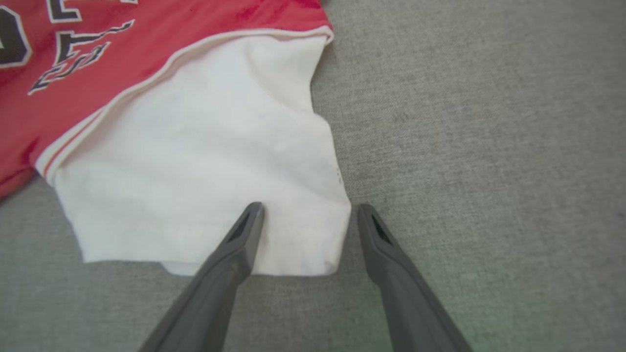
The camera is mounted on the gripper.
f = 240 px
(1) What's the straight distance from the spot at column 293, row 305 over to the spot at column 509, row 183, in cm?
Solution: 9.1 cm
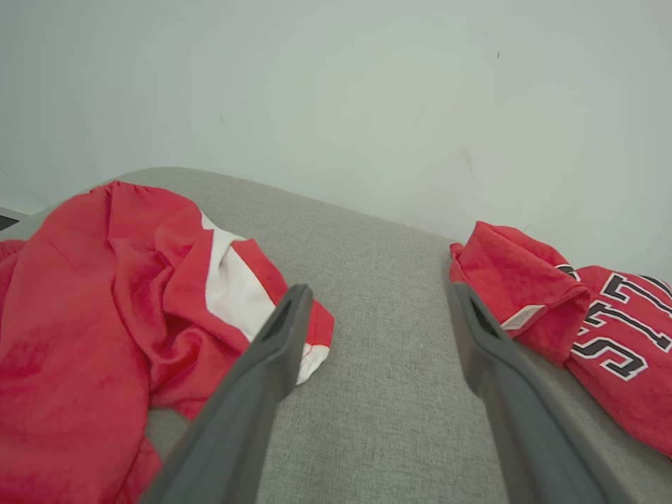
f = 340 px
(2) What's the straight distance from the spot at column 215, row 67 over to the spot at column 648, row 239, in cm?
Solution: 82.1 cm
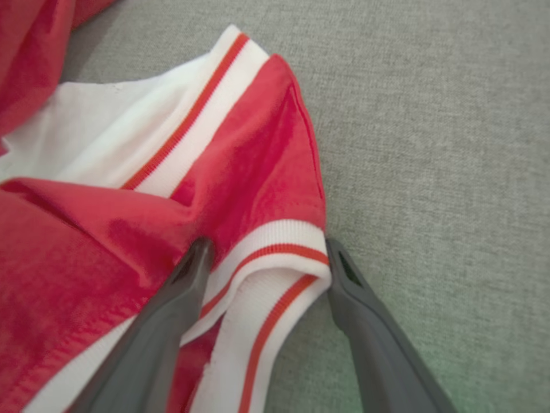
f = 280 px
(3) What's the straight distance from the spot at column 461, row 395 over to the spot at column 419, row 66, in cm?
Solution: 11.8 cm
